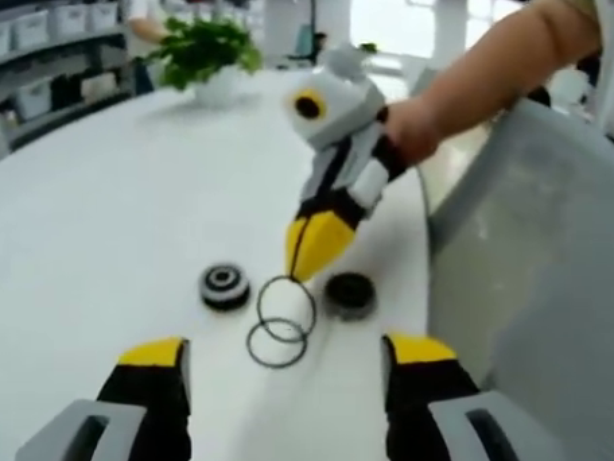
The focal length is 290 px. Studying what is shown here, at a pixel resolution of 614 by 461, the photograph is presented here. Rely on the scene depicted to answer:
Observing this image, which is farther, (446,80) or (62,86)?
(62,86)

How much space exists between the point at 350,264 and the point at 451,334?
12.4cm

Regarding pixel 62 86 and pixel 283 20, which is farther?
pixel 283 20

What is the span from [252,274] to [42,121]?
2.146 m

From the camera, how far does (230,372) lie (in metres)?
0.179

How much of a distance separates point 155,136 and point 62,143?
0.367 meters

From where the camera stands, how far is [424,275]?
0.262 metres

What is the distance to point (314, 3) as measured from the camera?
1580 millimetres

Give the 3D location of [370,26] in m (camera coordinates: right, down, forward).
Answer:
(1.141, -3.287, 3.745)

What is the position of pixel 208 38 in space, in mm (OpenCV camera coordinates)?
(-263, -527, 626)

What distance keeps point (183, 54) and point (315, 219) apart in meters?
0.746

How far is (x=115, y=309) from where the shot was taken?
207 mm

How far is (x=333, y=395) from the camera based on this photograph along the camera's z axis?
0.170 metres

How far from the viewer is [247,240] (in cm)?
29.5

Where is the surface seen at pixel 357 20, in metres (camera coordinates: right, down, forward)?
(0.926, -3.398, 3.749)

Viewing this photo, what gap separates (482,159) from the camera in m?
0.275

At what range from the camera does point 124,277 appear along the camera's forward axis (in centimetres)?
23.8

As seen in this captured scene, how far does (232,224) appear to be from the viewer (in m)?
0.315

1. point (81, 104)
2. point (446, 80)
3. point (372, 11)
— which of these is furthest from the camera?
point (372, 11)

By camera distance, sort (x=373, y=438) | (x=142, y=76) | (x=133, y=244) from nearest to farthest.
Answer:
1. (x=373, y=438)
2. (x=133, y=244)
3. (x=142, y=76)

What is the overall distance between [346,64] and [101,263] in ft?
1.007

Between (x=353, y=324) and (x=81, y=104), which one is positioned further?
(x=81, y=104)

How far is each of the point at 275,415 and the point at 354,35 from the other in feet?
16.629
